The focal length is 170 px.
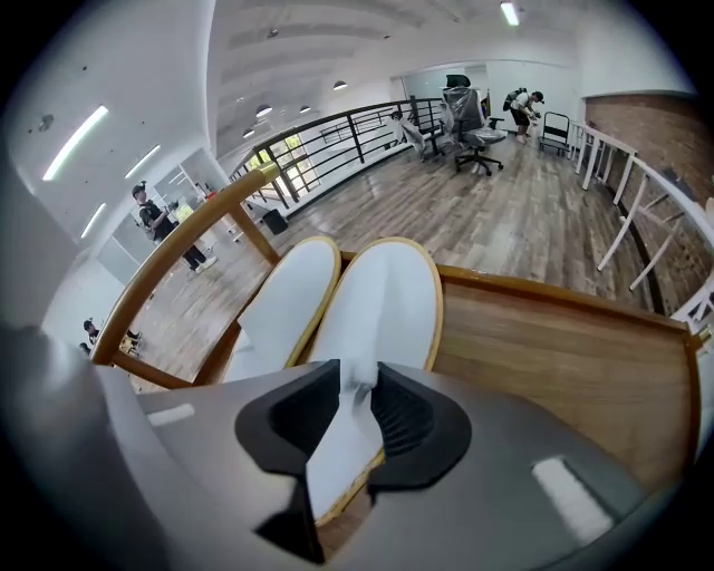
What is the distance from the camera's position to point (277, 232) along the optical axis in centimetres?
195.1

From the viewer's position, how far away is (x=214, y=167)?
3.721 meters

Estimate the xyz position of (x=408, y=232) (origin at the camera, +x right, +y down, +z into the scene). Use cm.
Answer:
(40.1, -35.8, 123.8)

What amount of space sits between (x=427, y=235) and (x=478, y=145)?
56.02 inches

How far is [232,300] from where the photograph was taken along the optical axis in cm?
139.9

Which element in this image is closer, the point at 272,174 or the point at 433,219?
the point at 272,174

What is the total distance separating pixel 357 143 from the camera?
2.314 metres

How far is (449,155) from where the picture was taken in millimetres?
2153

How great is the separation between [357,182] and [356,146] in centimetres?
78.1

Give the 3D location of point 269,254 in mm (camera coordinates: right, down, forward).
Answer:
(-134, -37, 241)

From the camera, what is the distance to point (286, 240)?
177.0 cm

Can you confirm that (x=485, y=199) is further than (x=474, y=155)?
No

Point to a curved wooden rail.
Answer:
(169, 262)

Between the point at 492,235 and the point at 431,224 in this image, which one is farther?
the point at 431,224

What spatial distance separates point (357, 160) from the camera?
2.681 metres

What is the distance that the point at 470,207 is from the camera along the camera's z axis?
1.223 m

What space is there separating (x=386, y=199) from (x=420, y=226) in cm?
64.8

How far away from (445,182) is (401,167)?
0.905 metres
